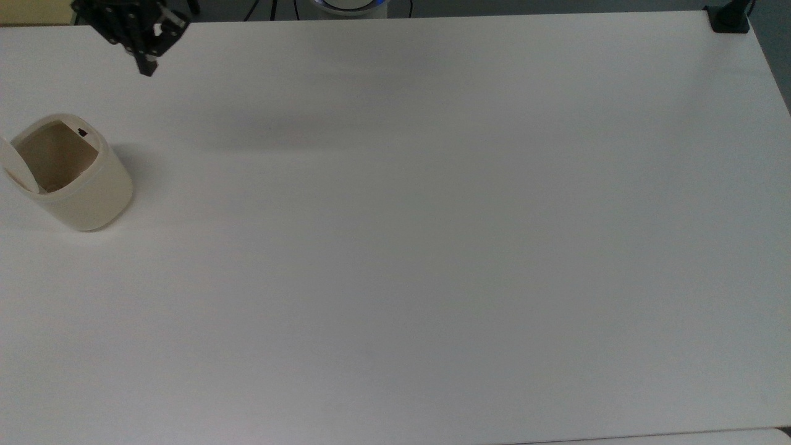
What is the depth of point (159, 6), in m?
0.583
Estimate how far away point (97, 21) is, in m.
0.608
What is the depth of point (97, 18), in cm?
60.7
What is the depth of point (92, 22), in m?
0.609
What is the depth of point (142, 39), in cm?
60.9
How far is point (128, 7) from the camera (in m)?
0.577
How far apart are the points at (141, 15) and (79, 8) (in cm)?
7.4
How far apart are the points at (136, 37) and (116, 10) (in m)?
0.032
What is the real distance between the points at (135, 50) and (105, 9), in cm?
6.4
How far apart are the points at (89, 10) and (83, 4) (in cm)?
1.0
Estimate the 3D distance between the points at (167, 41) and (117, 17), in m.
0.053
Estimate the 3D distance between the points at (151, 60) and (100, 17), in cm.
6.6
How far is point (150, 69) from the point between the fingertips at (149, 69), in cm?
1.3
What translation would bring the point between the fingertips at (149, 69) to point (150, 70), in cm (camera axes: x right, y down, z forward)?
0.6, 0.4, -1.1
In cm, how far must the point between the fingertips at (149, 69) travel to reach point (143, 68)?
1.5
